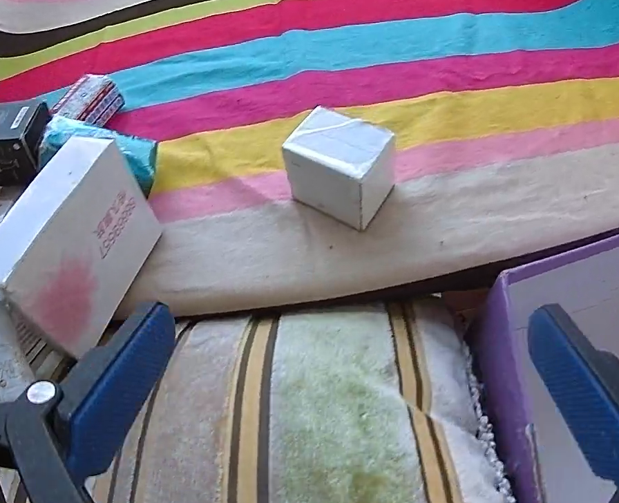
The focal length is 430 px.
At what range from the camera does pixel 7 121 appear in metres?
0.20

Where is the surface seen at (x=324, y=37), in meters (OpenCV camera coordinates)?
(0.010, -0.168, 0.306)

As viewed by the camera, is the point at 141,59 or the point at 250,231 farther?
the point at 141,59

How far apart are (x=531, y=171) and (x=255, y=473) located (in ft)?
0.68

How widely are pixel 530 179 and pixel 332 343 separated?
0.463 feet

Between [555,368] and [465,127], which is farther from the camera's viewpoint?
[465,127]

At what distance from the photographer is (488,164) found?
22.3 cm

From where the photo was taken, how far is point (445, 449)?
0.14 meters

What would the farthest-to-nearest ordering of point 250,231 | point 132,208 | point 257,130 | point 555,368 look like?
point 257,130
point 250,231
point 132,208
point 555,368

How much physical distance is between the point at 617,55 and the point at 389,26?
203 millimetres

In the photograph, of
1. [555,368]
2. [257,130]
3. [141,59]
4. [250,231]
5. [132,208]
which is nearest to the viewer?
[555,368]

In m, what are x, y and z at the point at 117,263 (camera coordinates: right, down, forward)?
(-0.092, 0.009, 0.192)

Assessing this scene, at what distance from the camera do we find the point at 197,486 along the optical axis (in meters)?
0.12

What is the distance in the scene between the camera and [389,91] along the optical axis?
0.865 feet

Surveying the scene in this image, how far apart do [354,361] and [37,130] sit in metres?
0.21

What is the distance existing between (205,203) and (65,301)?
9.9cm

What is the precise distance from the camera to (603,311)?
247mm

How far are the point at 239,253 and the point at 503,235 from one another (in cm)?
13.4

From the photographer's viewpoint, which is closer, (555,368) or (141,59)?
(555,368)

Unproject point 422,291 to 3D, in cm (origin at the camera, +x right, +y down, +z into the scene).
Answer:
(5.5, 2.0, 20.5)

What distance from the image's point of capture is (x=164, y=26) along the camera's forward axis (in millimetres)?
356

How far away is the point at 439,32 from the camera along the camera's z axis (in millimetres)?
295

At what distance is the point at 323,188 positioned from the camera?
0.20 m
